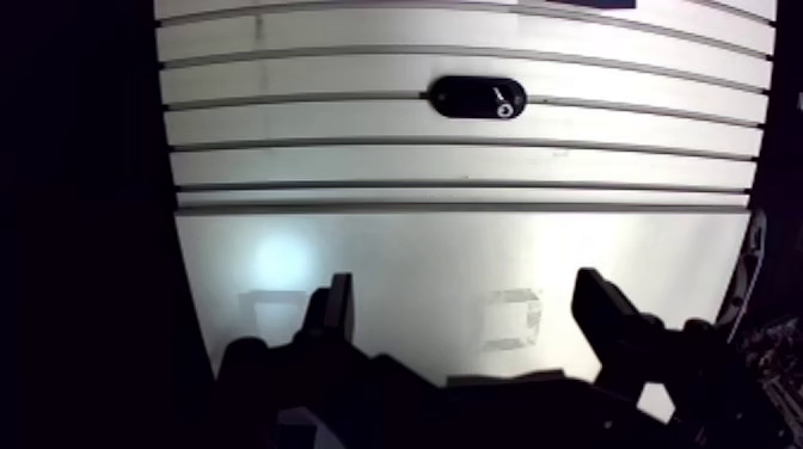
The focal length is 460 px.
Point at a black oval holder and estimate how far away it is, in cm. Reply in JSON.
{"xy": [478, 97], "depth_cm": 46.2}
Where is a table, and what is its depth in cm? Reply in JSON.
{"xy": [357, 245], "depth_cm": 53.7}
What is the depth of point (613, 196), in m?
0.52
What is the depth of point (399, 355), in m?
0.61
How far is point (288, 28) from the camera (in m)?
0.44
